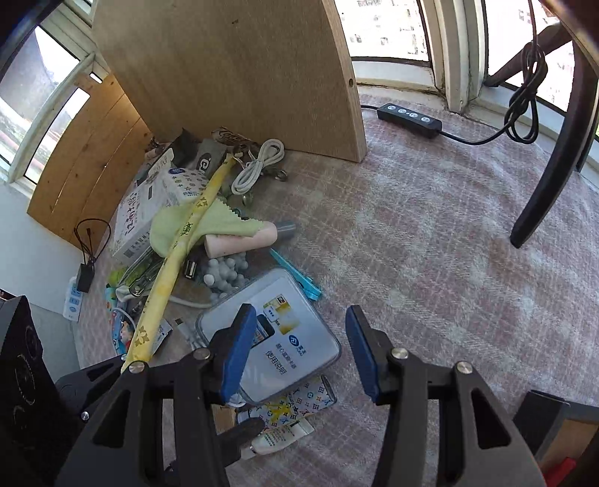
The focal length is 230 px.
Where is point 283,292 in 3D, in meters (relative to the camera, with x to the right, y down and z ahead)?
(-0.009, 0.023, 0.125)

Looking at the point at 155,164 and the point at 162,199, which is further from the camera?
the point at 155,164

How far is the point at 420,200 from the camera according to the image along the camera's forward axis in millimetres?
153

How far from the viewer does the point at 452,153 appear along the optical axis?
0.15 metres

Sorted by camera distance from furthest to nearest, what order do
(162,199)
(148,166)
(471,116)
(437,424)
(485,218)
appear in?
1. (148,166)
2. (162,199)
3. (471,116)
4. (485,218)
5. (437,424)

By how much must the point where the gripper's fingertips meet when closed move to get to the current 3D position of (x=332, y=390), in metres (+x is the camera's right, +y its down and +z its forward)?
(0.020, 0.056, 0.002)

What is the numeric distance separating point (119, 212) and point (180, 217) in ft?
0.58

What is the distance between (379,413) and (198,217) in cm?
19.4

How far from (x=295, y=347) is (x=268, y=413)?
61 mm

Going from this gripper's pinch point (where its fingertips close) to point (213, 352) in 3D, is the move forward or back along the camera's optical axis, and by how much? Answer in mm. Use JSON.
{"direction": "back", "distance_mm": 52}

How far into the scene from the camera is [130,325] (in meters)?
0.23

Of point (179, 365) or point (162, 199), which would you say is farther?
point (162, 199)

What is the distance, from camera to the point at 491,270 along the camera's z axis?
0.11 metres

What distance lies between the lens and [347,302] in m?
0.15

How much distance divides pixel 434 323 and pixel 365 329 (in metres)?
0.06

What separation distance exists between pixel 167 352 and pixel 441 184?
1.001ft

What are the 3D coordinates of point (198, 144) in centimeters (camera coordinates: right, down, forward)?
(-16.9, -17.6, 32.9)

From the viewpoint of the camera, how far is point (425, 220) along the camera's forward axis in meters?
0.15

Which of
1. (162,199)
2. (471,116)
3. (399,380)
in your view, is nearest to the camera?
(399,380)

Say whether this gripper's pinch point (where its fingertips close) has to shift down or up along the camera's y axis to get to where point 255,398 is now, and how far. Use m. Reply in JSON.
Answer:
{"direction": "down", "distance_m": 0.062}

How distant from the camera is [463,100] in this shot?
149mm

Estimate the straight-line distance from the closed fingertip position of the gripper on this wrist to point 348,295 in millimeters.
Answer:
40

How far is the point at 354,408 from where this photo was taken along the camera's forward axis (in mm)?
121

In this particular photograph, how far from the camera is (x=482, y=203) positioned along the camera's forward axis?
0.13 metres

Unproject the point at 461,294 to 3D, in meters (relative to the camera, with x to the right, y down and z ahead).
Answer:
(0.103, 0.029, 0.120)

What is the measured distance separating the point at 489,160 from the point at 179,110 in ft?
1.33
